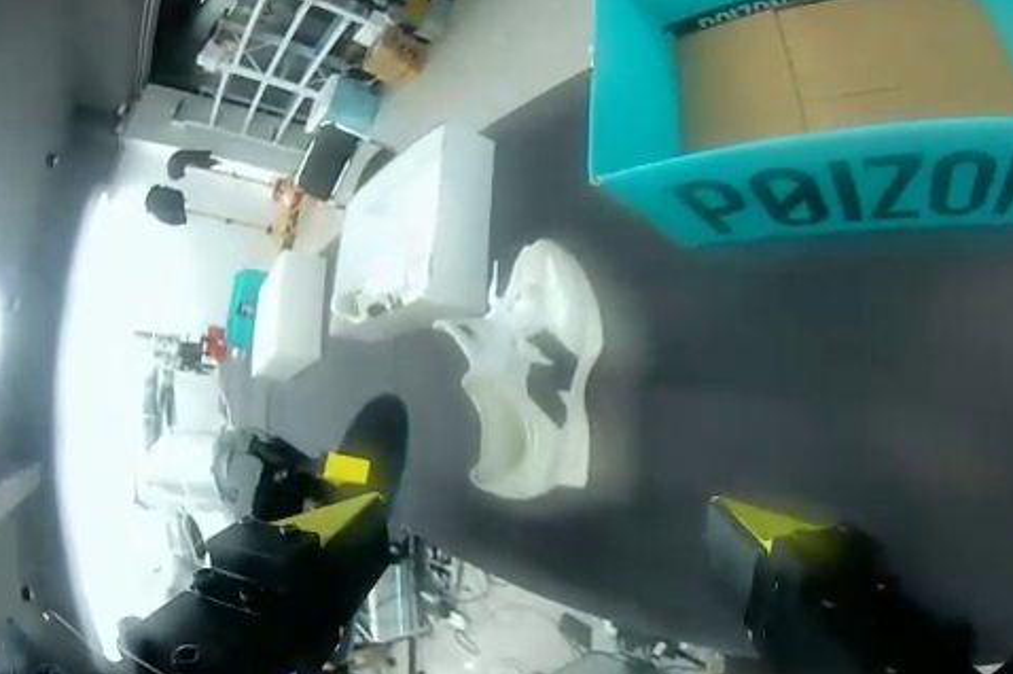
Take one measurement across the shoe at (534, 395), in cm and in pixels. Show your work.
Real span ≈ 23.3 cm
Edges: (508, 280), (556, 486)
Apparent span = √((556 − 508)² + (486 − 280)²) = 212 px
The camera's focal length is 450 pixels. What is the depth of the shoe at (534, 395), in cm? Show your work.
Depth = focal length × real span / apparent span = 450 × 23.3 / 212 = 49.5 cm
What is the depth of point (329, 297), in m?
1.130
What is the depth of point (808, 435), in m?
0.327
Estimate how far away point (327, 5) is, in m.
2.186
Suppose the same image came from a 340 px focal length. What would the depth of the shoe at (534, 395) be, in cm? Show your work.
Depth = focal length × real span / apparent span = 340 × 23.3 / 212 = 37.4 cm
